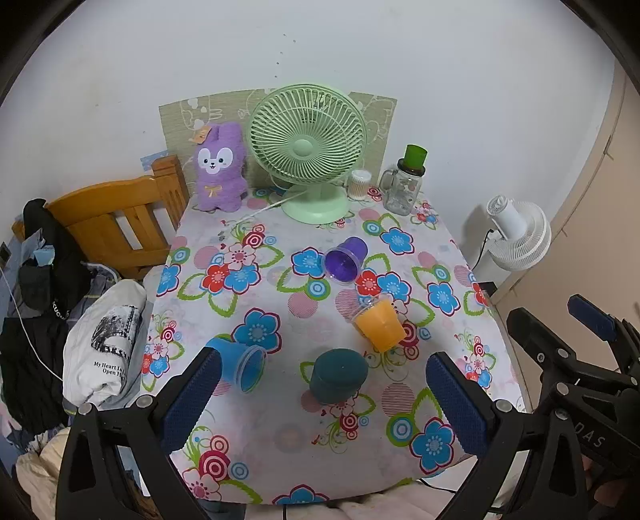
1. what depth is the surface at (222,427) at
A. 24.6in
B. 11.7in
B
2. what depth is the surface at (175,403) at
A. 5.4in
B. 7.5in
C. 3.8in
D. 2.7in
D
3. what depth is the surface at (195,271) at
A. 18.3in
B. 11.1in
A
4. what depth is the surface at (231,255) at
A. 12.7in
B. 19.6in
B
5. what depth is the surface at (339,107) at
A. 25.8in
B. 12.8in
B
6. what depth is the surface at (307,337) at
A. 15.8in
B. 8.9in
A
